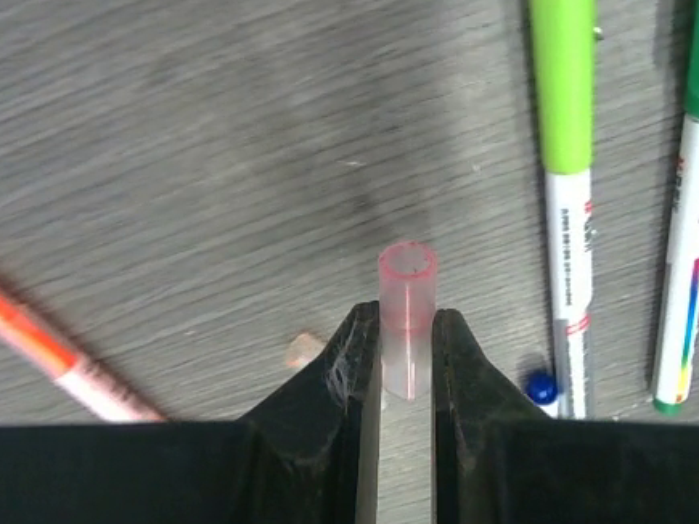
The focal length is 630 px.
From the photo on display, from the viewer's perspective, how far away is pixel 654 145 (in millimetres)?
144

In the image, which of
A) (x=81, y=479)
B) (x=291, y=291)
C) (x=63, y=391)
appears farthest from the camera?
(x=63, y=391)

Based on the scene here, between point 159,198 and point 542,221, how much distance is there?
0.094m

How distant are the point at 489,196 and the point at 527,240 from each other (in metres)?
0.018

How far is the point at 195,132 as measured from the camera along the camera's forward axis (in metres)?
0.144

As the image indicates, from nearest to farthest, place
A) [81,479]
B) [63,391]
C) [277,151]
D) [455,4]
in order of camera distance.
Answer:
[81,479]
[455,4]
[277,151]
[63,391]

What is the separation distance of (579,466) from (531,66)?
0.117m

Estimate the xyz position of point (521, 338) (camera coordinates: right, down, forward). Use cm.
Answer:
(5.0, 2.2, 18.1)

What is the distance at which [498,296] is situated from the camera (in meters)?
0.172

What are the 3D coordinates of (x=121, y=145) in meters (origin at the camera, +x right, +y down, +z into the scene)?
(-0.051, -0.026, 0.145)

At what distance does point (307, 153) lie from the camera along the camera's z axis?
146mm

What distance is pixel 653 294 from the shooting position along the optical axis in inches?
6.75

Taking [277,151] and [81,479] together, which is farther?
[277,151]

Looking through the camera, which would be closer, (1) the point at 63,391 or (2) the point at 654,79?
(2) the point at 654,79

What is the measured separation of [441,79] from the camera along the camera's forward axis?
13.5 centimetres

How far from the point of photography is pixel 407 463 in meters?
0.215

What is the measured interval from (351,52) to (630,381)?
13.5cm

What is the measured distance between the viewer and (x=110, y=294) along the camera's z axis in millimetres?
171

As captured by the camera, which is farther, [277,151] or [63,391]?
[63,391]

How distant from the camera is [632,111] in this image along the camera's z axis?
139mm

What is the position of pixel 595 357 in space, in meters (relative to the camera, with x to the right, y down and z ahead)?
(0.075, 0.029, 0.186)

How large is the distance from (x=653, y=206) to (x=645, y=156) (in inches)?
0.60

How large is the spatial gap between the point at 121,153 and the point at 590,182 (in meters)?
0.111
